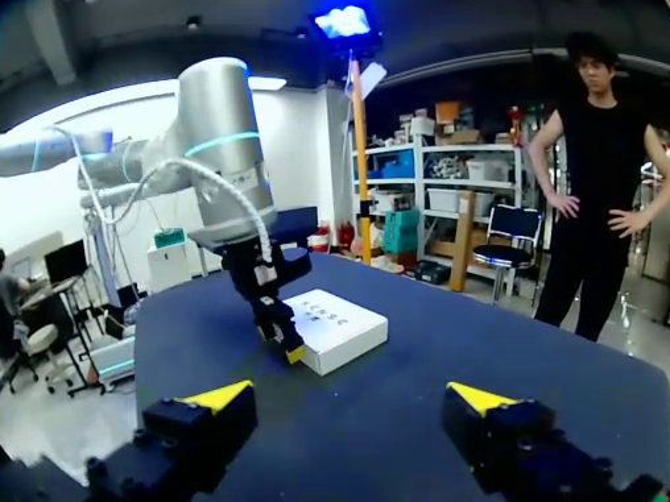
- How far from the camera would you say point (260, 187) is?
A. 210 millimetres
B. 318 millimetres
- B
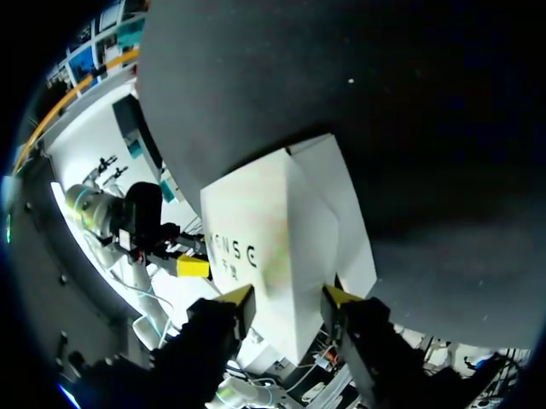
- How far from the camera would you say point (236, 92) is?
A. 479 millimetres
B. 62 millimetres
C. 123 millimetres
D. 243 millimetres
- C
